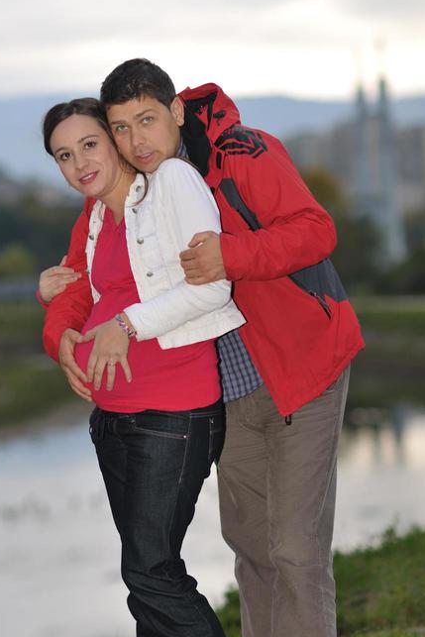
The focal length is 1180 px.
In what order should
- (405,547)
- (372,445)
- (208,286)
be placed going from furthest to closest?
1. (372,445)
2. (405,547)
3. (208,286)

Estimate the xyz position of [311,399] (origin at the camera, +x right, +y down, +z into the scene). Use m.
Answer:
(0.33, 0.27, 3.93)

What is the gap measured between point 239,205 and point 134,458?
0.88 metres

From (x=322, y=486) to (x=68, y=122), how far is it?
1.49 metres

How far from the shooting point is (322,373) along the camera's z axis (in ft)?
12.9

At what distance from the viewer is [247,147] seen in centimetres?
378

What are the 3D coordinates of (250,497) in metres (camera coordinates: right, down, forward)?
(0.13, 0.63, 4.14)

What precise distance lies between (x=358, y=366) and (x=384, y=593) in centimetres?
4676

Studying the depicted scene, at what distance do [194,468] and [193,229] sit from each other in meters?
0.77

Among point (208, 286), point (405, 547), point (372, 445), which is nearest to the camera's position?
point (208, 286)

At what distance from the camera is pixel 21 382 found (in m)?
47.7

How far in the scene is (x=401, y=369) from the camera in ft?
172

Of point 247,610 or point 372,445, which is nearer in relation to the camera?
point 247,610

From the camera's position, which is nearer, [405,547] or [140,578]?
[140,578]

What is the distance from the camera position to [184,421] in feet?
12.3

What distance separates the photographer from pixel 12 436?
3269 centimetres

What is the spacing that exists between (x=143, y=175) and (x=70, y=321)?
625 mm

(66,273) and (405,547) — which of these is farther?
(405,547)

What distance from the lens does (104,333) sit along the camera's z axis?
146 inches

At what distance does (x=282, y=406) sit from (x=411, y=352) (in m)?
51.9

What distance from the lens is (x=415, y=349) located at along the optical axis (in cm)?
5518

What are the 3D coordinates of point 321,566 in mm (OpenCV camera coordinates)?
(367, 835, 3978)

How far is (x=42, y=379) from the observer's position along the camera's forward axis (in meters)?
48.8
